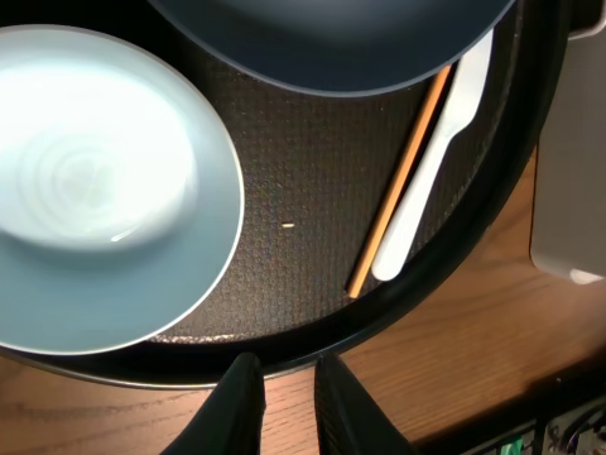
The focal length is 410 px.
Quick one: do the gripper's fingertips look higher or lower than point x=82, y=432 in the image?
higher
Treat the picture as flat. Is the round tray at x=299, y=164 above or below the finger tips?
above
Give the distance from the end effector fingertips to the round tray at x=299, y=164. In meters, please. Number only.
0.141
